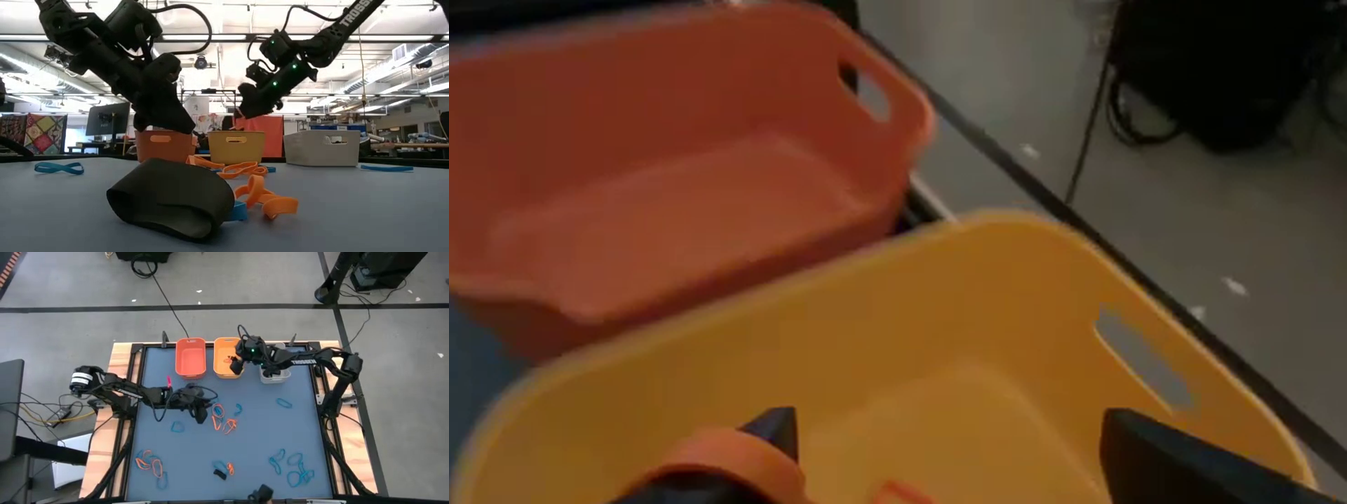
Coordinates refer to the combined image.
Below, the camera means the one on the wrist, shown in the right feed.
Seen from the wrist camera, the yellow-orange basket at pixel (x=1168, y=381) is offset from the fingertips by 8.5 cm right.
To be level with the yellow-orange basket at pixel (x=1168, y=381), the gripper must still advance 9.5 cm.
